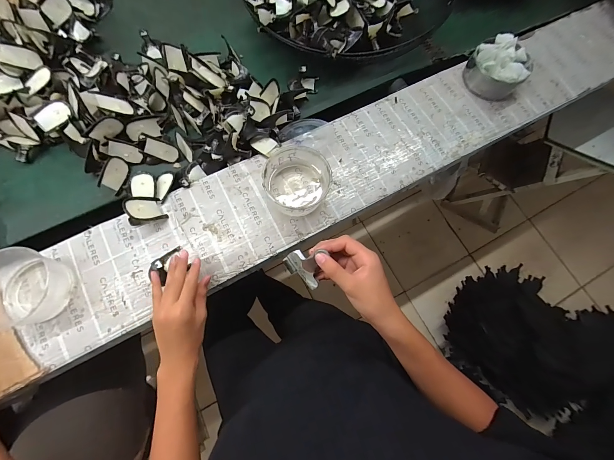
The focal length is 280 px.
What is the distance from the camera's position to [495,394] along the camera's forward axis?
3.865ft

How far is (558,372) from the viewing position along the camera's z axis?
3.566 feet

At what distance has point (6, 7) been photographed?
55.2 cm

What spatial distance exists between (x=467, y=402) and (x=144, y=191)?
0.612 meters

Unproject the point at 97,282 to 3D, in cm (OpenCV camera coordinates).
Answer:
(-35.4, 8.8, 47.1)

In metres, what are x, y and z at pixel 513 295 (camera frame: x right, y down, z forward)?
(0.942, 0.298, 1.274)

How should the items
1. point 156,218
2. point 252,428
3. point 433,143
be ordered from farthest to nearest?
point 433,143, point 156,218, point 252,428

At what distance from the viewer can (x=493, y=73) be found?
575 millimetres

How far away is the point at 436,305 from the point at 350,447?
116.3 cm

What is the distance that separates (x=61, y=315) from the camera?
45.3cm

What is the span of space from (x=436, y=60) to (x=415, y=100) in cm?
17.7

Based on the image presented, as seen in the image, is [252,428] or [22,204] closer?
[252,428]

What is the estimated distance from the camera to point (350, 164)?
0.557m

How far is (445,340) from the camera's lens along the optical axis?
123.7 cm

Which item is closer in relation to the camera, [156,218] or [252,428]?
[252,428]

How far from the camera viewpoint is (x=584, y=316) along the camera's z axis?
1255 mm

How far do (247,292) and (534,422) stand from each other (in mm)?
1287

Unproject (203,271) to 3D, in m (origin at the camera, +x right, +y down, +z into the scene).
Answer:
(-0.179, 0.071, 0.483)

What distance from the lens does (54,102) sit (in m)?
0.516

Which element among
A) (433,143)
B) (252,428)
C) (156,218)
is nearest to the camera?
(252,428)

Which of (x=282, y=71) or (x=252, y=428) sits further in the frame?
(x=282, y=71)

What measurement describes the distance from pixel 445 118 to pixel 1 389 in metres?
0.929
